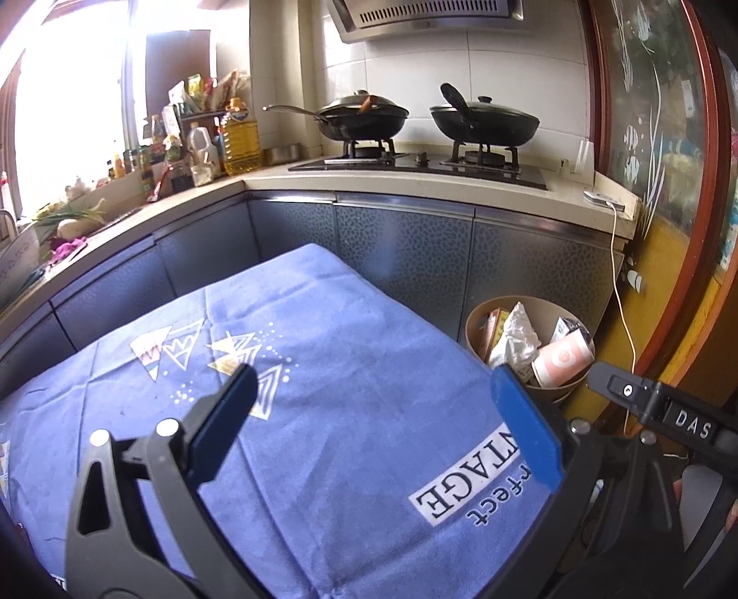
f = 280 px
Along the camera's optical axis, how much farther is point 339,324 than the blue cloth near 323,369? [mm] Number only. 55
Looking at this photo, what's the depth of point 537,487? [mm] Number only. 177
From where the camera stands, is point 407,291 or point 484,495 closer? point 484,495
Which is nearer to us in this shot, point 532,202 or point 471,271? point 532,202
